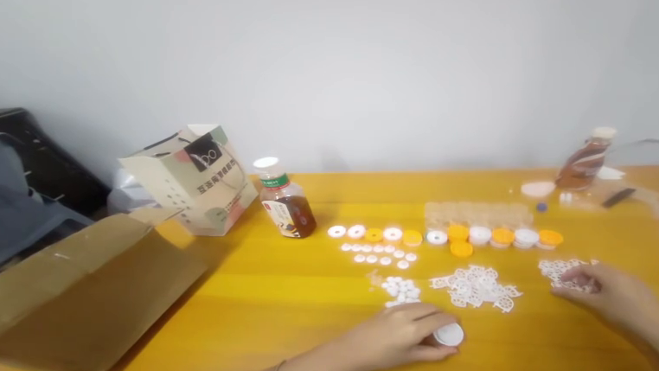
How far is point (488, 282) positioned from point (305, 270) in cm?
27.3

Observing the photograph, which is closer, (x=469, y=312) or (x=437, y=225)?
(x=469, y=312)

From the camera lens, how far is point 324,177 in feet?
2.283

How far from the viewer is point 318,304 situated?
1.249ft

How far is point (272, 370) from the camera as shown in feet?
0.911

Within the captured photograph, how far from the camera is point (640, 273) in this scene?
328 mm

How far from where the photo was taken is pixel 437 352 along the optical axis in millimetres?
275

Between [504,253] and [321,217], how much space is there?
0.336m

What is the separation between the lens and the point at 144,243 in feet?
1.313

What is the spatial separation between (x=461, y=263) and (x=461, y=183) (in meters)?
0.269

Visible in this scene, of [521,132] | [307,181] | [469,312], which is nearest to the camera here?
[469,312]

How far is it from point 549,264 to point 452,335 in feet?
0.691

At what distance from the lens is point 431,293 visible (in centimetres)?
36.0

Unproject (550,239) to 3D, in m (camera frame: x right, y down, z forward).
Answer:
(0.353, 0.114, 0.390)

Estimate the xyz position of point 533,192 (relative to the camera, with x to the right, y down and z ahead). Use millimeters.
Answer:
(423, 19, 514)

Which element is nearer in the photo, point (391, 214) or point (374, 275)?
point (374, 275)

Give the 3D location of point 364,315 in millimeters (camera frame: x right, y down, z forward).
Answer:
(47, 230, 350)

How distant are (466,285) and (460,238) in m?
0.108

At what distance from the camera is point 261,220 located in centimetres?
58.8

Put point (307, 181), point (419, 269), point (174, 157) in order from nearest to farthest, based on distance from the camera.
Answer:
point (419, 269)
point (174, 157)
point (307, 181)

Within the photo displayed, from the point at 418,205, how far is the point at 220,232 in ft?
1.300

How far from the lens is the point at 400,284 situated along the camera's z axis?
1.261ft

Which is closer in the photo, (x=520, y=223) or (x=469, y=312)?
(x=469, y=312)
